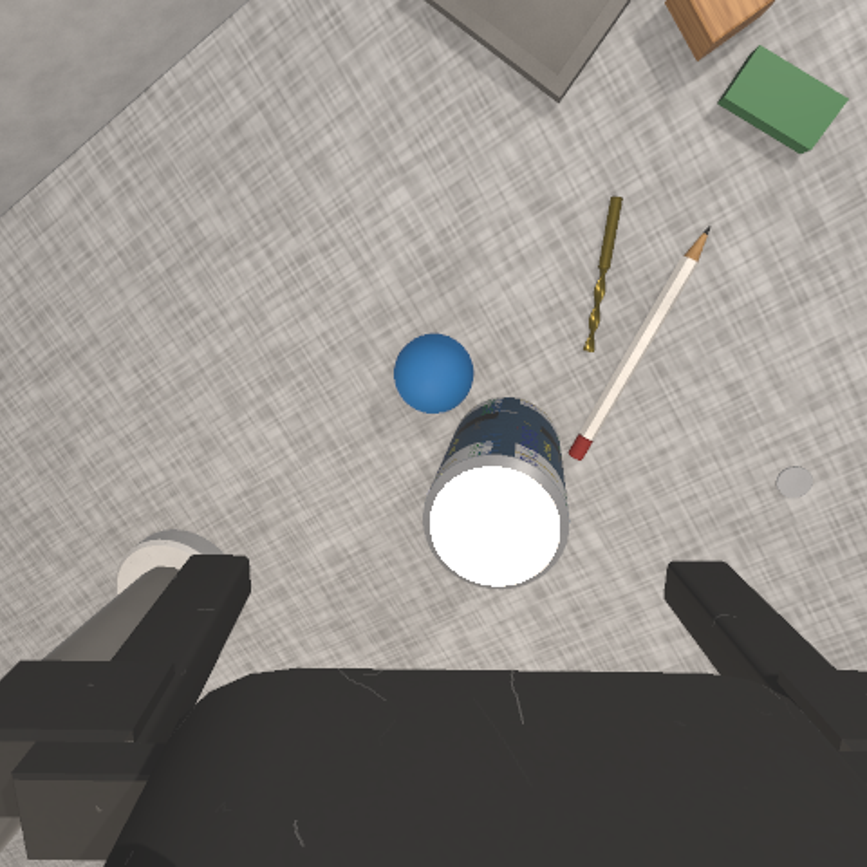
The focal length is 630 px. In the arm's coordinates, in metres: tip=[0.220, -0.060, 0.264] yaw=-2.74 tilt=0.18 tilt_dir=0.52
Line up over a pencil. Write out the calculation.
Pencil: at (638, 347)
Going straight down, the gripper lands at: (507, 364)
Gap right in the image ≈ 0.073 m
Gap up in the image ≈ 0.014 m
Image right, in the arm's axes = (cos(yaw), sin(yaw)) = (cos(-2.74), sin(-2.74)) = (-0.920, -0.391)
Image up, in the arm's axes = (-sin(yaw), cos(yaw)) = (0.391, -0.920)
Move = gap right × image right + gap up × image up = 0.073 × (-0.920, -0.391) + 0.014 × (0.391, -0.920) = (-0.062, -0.041) m
Target = tip + move = (0.220, -0.060) + (-0.062, -0.041) = (0.158, -0.101) m
Distance to move = √((-0.062)² + (-0.041)²) = 0.074 m
Lined up before moving (within 0.02 m)? 0.074 ≥ 0.02, so no
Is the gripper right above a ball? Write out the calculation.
Ball: at (434, 372)
Going straight down, the gripper lands at: (507, 364)
Gap right in the image ≈ -0.038 m
Gap up in the image ≈ 0.001 m
Image right, in the arm's axes = (cos(yaw), sin(yaw)) = (cos(-2.74), sin(-2.74)) = (-0.920, -0.391)
Image up, in the arm's axes = (-sin(yaw), cos(yaw)) = (0.391, -0.920)
Move = gap right × image right + gap up × image up = -0.038 × (-0.920, -0.391) + 0.001 × (0.391, -0.920) = (0.035, 0.014) m
Target = tip + move = (0.220, -0.060) + (0.035, 0.014) = (0.255, -0.046) m
Distance to move = √(0.035² + 0.014²) = 0.038 m
Lined up (within 0.02 m)? 0.038 ≥ 0.02, so no
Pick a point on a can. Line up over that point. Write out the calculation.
Can: at (499, 497)
Going straight down, the gripper lands at: (507, 364)
Gap right in the image ≈ 0.004 m
Gap up in the image ≈ -0.037 m
Image right, in the arm's axes = (cos(yaw), sin(yaw)) = (cos(-2.74), sin(-2.74)) = (-0.920, -0.391)
Image up, in the arm's axes = (-sin(yaw), cos(yaw)) = (0.391, -0.920)
Move = gap right × image right + gap up × image up = 0.004 × (-0.920, -0.391) + (-0.037) × (0.391, -0.920) = (-0.018, 0.032) m
Target = tip + move = (0.220, -0.060) + (-0.018, 0.032) = (0.202, -0.028) m
Distance to move = √((-0.018)² + 0.032²) = 0.037 m
Lined up before moving (within 0.02 m)? 0.037 ≥ 0.02, so no
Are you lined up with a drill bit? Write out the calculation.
Drill bit: at (604, 268)
Going straight down, the gripper lands at: (507, 364)
Gap right in the image ≈ 0.050 m
Gap up in the image ≈ 0.057 m
Image right, in the arm's axes = (cos(yaw), sin(yaw)) = (cos(-2.74), sin(-2.74)) = (-0.920, -0.391)
Image up, in the arm's axes = (-sin(yaw), cos(yaw)) = (0.391, -0.920)
Move = gap right × image right + gap up × image up = 0.050 × (-0.920, -0.391) + 0.057 × (0.391, -0.920) = (-0.024, -0.072) m
Target = tip + move = (0.220, -0.060) + (-0.024, -0.072) = (0.196, -0.132) m
Distance to move = √((-0.024)² + (-0.072)²) = 0.076 m
Lined up (within 0.02 m)? 0.076 ≥ 0.02, so no
